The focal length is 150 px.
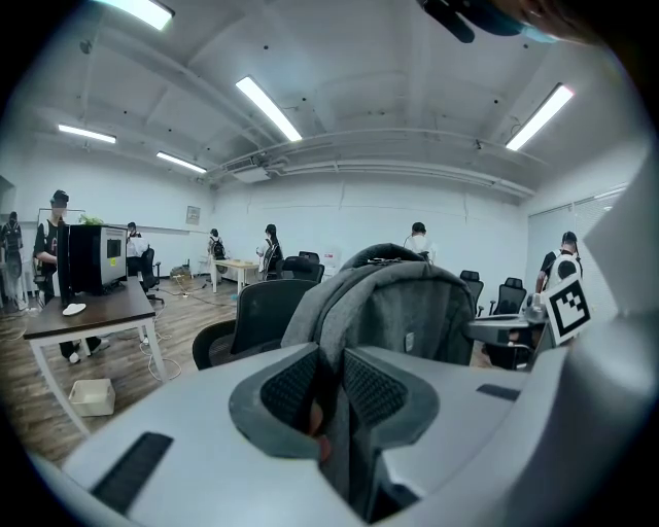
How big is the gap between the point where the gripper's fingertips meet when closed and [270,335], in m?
0.40

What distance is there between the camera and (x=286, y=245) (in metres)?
3.43

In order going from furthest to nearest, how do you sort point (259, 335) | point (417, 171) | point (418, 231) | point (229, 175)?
point (229, 175)
point (417, 171)
point (418, 231)
point (259, 335)

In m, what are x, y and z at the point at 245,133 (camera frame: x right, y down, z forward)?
(-1.572, -2.508, 2.207)

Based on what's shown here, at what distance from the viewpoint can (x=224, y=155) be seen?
307.3cm

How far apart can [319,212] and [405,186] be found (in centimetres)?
179.5

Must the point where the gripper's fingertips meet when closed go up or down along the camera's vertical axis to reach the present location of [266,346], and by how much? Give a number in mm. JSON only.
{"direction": "down", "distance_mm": 194}

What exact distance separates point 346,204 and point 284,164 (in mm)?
1595

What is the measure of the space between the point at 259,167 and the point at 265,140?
1.951 feet

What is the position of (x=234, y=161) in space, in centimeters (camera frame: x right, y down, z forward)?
(-208.7, -231.1, 275.0)

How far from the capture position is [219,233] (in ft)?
13.72

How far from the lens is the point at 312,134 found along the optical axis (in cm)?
255.1

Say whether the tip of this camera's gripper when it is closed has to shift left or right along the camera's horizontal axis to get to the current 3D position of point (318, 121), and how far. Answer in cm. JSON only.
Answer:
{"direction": "left", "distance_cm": 18.7}

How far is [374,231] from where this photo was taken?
283.9 centimetres

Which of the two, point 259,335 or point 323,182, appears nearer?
point 259,335

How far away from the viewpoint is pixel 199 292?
295.1cm

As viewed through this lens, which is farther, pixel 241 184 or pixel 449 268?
pixel 241 184

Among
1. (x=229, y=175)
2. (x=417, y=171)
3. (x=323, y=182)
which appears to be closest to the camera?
(x=417, y=171)

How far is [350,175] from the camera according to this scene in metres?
2.96

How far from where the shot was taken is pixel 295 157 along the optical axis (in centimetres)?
300.0

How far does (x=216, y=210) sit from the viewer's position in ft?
13.98

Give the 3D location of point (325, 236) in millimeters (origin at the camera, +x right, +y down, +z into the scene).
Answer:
(-51, -591, 3144)

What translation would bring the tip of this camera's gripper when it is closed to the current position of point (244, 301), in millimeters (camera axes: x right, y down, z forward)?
(-218, 38, 247)

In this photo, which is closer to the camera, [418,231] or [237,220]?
[418,231]

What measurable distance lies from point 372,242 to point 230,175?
4.39 m

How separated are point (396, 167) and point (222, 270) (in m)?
4.30

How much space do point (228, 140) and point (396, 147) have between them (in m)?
3.58
